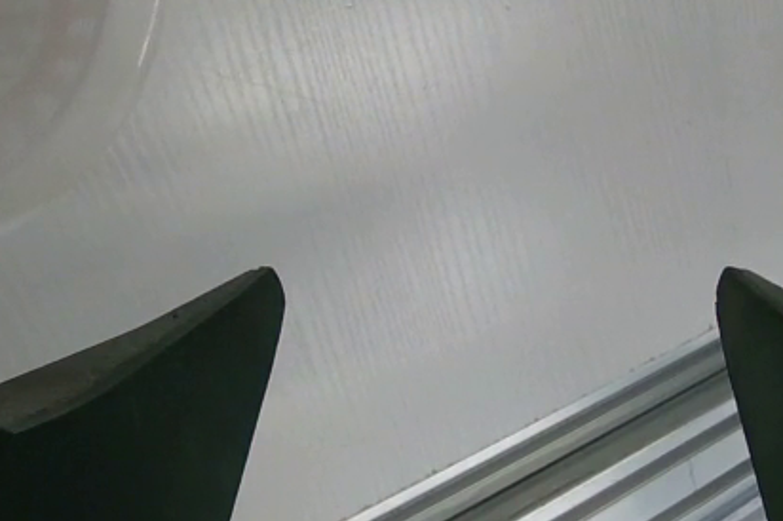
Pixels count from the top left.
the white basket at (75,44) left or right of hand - Left
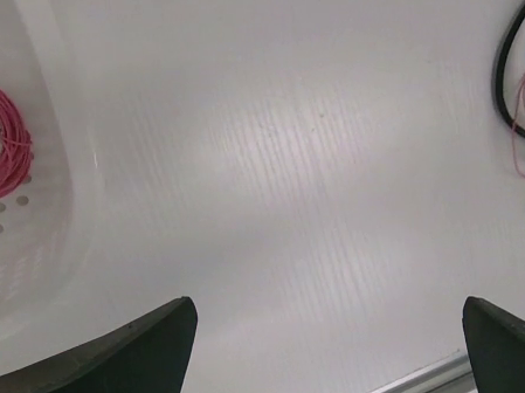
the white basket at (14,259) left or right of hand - Left
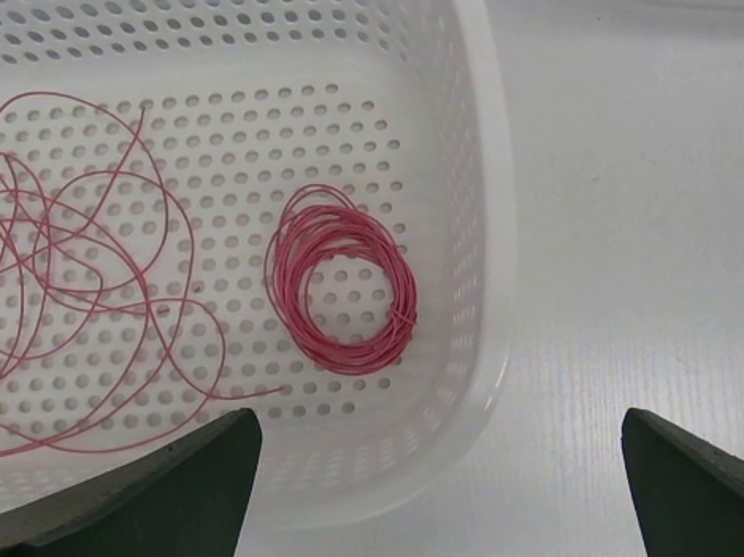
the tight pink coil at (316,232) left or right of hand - Left
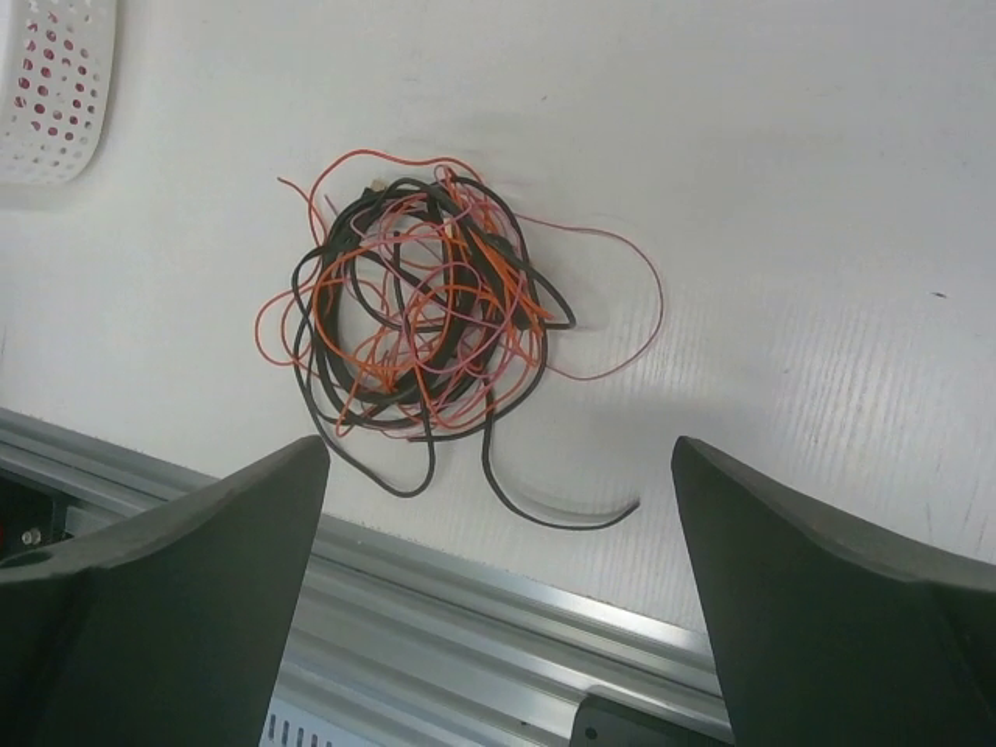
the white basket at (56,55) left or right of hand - Left
